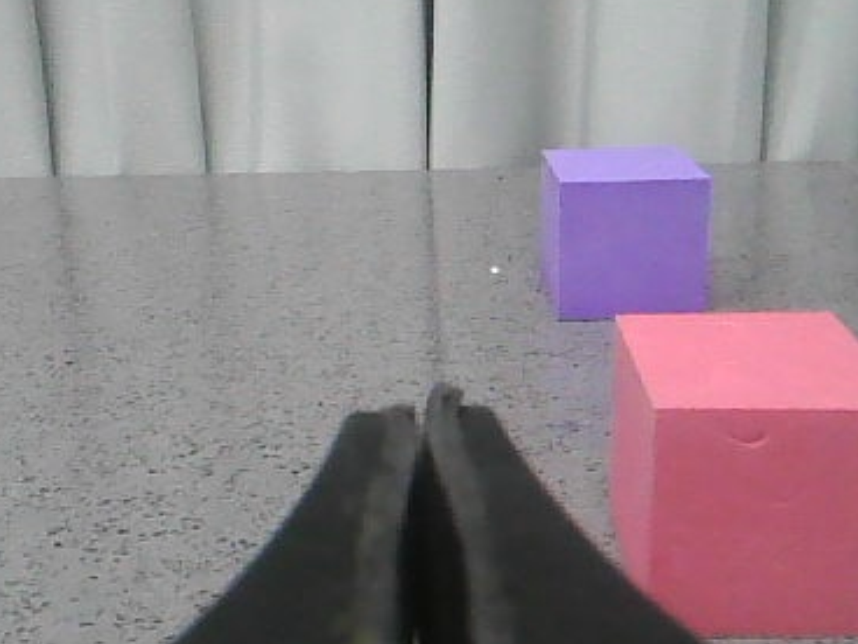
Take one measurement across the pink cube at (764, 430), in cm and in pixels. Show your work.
Physical size: about 8.3 cm
Edge pixels: (764, 313), (764, 635)
Size in the image = 635 - 313 = 322 px
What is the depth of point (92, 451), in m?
0.379
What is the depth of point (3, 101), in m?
0.712
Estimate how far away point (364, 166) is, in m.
0.734
